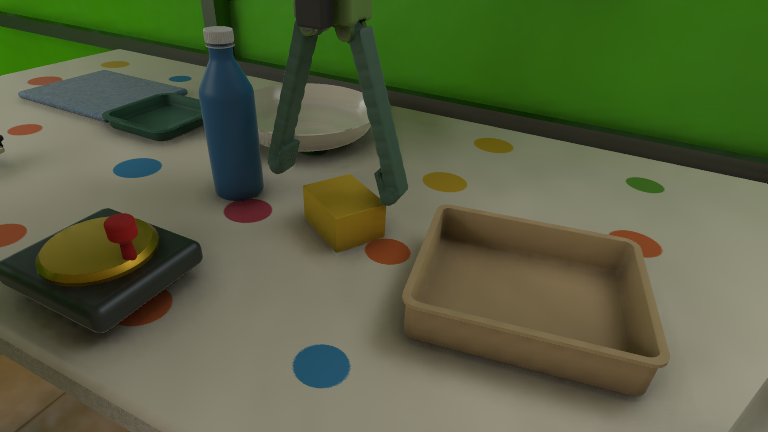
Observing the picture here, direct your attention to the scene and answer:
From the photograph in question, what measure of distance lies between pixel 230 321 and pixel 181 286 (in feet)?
0.268

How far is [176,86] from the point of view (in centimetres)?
101.4

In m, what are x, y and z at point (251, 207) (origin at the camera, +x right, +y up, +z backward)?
(-0.181, 0.012, -0.644)

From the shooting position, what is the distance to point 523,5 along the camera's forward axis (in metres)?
0.874

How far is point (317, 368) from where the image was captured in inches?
16.62

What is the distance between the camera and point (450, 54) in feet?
3.206

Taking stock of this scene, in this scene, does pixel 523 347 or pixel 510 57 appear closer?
pixel 523 347

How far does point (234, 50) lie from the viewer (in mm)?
1220

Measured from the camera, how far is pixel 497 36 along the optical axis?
920 millimetres

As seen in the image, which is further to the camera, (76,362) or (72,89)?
(72,89)

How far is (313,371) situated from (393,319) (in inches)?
3.89

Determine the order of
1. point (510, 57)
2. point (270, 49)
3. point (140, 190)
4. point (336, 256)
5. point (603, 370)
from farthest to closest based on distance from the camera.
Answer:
point (270, 49), point (510, 57), point (140, 190), point (336, 256), point (603, 370)

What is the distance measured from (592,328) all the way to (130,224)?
0.456 metres

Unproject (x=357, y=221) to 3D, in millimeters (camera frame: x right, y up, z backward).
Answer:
(-31, -7, -559)

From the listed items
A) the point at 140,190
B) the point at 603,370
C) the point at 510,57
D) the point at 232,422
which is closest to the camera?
the point at 232,422

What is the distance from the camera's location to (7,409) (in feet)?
4.239

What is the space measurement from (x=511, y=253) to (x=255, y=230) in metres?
0.320

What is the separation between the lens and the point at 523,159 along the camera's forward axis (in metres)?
0.813

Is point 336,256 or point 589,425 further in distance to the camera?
point 336,256

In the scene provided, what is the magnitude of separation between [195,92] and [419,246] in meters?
0.707

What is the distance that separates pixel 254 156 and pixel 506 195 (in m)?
0.367

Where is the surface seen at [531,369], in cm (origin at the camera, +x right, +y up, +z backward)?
(13.4, -13.9, -42.7)

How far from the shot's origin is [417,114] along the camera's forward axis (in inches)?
38.39
